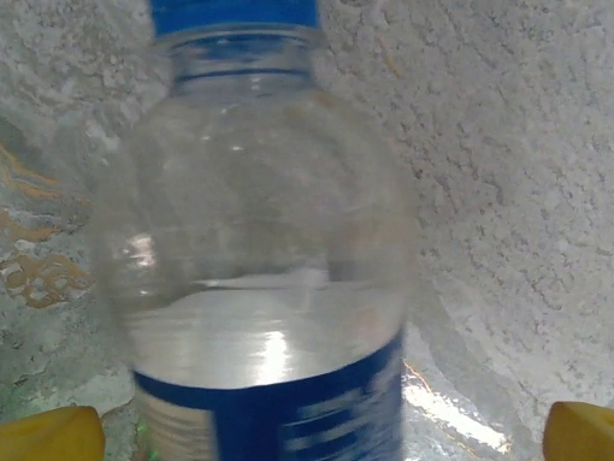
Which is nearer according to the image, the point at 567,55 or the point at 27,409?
the point at 567,55

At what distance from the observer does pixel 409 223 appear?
128 millimetres

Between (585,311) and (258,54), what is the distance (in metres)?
0.114

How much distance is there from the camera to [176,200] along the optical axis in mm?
120

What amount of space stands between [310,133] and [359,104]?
15 millimetres

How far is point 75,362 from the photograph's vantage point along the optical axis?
0.449 ft

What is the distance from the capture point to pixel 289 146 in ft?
0.390

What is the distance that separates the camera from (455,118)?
0.401ft

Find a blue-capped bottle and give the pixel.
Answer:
(260,325)

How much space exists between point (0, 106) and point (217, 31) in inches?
2.37

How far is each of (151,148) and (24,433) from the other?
72 mm

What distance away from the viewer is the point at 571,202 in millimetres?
126

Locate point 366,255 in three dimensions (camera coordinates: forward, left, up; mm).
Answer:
(122, -15, -7)

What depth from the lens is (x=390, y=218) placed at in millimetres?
126

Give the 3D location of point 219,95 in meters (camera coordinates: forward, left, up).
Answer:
(0.119, 0.022, 0.033)

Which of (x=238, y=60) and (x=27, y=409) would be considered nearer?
(x=238, y=60)

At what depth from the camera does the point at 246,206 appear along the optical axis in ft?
0.384
